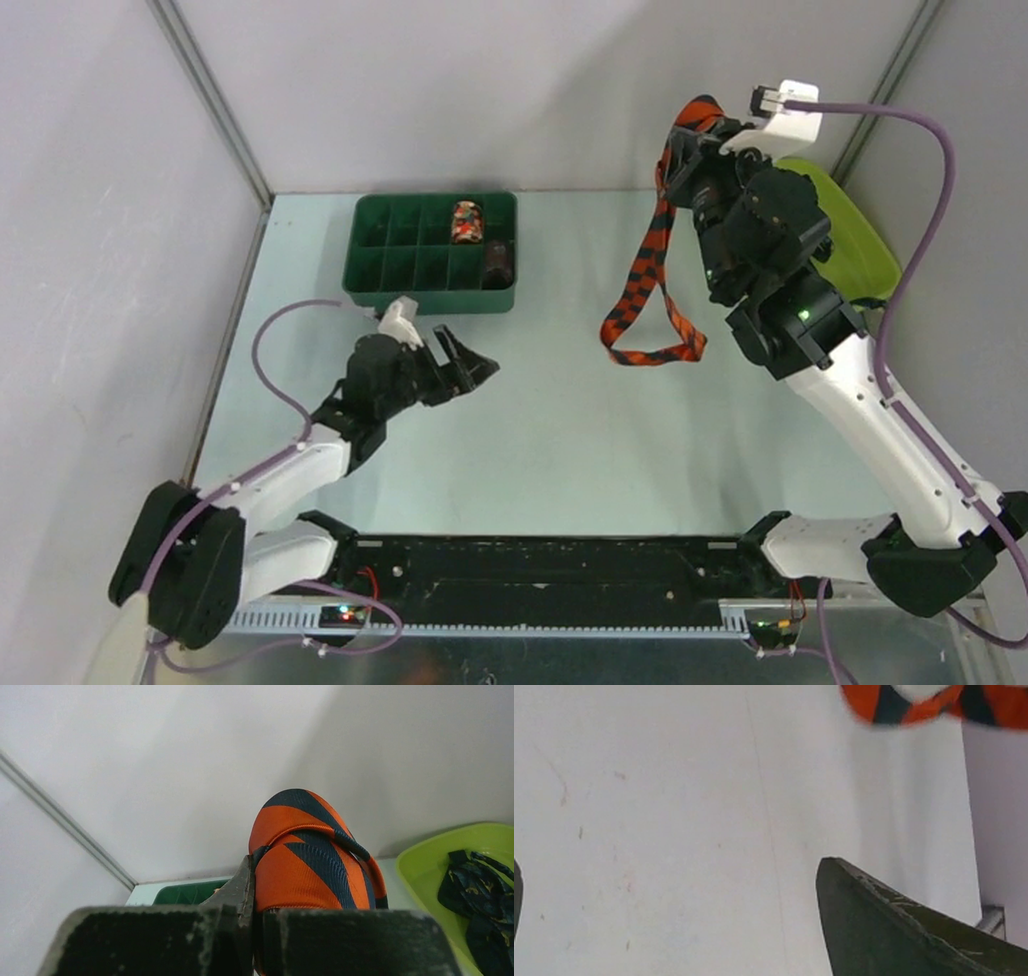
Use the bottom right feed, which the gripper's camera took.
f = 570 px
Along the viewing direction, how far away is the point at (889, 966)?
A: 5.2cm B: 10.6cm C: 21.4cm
B
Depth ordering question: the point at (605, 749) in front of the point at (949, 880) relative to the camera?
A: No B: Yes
B
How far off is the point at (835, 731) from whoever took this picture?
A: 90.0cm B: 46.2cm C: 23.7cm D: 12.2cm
B
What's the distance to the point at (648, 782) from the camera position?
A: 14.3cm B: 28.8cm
B
